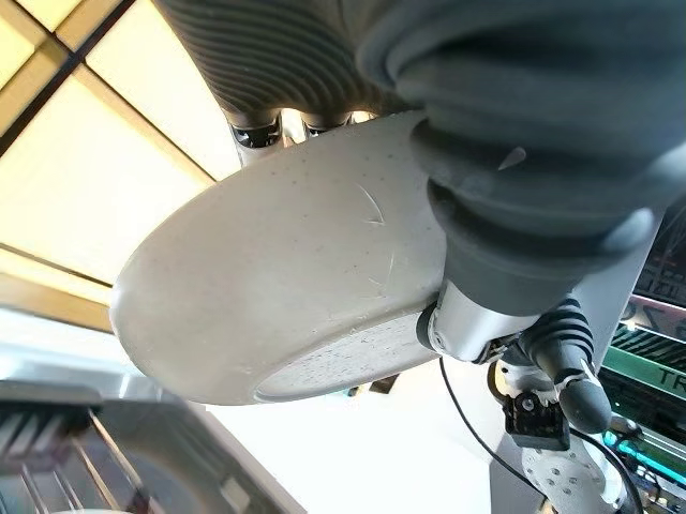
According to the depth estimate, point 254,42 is 64 mm from the camera.
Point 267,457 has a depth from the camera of 435 mm.
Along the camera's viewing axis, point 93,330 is 438 mm out.
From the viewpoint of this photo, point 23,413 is 313 mm away.
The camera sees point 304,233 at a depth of 76 mm.
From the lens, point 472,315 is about 79 mm away.
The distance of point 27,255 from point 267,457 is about 393 mm.
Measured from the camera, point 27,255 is 410 mm away.
